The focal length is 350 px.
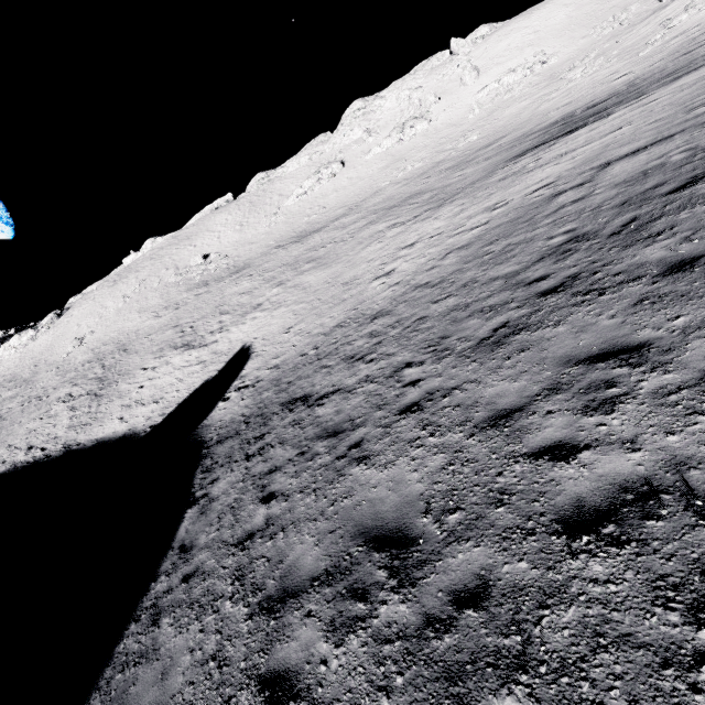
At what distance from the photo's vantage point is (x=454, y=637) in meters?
3.25

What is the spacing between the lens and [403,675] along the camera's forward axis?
3213 millimetres

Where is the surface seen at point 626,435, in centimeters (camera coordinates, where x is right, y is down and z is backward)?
(310, 94, -400)

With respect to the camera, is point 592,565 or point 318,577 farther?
point 318,577

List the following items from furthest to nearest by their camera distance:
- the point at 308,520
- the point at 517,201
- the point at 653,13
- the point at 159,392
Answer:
the point at 653,13 > the point at 159,392 > the point at 517,201 > the point at 308,520

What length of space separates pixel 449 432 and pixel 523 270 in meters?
6.26

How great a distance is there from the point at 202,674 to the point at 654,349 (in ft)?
24.3

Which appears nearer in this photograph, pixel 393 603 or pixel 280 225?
pixel 393 603

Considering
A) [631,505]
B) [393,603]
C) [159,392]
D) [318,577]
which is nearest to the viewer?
[631,505]

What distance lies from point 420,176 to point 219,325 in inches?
1201

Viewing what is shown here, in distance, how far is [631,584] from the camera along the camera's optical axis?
284 cm

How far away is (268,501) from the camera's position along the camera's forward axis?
7.73m

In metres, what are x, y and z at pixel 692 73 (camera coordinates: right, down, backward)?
(18.86, -15.50, -19.56)

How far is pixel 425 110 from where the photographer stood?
5862cm

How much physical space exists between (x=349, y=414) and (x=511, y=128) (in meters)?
45.6

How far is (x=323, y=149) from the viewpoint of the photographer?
7319cm

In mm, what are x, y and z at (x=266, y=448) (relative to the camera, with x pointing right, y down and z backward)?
(-2620, 2920, -10680)

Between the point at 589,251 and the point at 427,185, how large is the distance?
32039 millimetres

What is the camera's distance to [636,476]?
3.57 m

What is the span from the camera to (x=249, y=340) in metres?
26.5

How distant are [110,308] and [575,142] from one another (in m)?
63.9

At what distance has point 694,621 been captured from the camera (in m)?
2.46

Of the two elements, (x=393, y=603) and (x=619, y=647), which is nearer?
(x=619, y=647)
